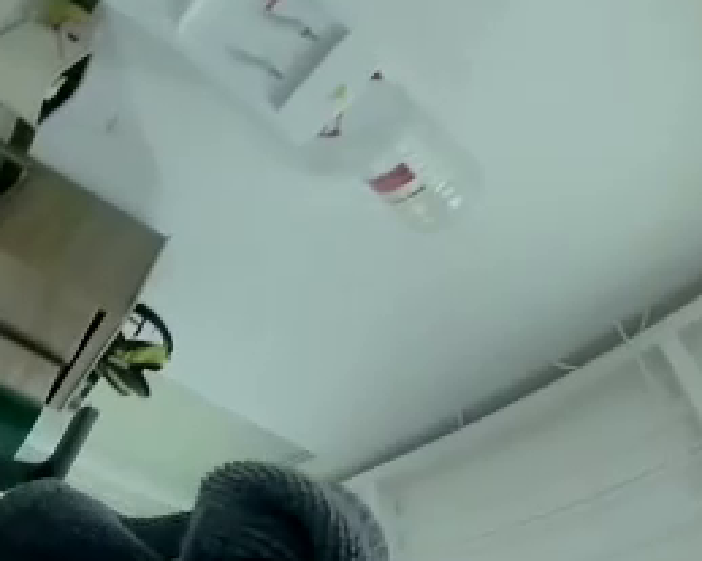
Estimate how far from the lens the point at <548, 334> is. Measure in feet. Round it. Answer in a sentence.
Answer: Looking through the camera, the point at <548, 334> is about 7 feet away.
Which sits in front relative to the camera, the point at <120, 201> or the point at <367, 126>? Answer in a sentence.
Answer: Looking at the point at <120, 201> and the point at <367, 126>, what sits nearer the lens is the point at <367, 126>.
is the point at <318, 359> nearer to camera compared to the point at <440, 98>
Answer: No
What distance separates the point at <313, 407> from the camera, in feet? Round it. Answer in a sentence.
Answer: The picture puts the point at <313, 407> at a depth of 8 feet.
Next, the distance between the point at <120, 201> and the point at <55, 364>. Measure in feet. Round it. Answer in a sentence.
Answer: The point at <120, 201> and the point at <55, 364> sit about 2 feet from each other.
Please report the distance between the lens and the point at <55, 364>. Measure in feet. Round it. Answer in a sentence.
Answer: The point at <55, 364> sits 4 feet from the camera.
